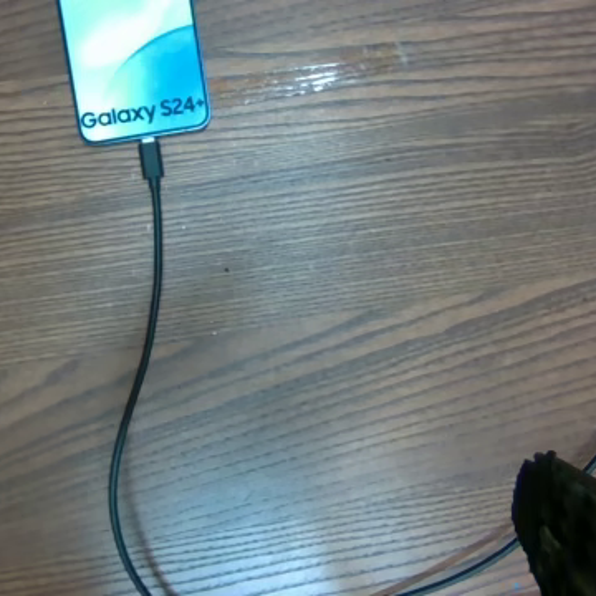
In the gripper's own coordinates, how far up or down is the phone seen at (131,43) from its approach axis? For the arm to point straight at the phone seen at (131,43), its up/down shift in the gripper's frame is 2.7 inches up.
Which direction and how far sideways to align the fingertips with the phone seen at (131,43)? Roughly 2.3 inches to the left for the phone seen at (131,43).
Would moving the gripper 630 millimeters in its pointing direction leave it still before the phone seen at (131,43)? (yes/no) No
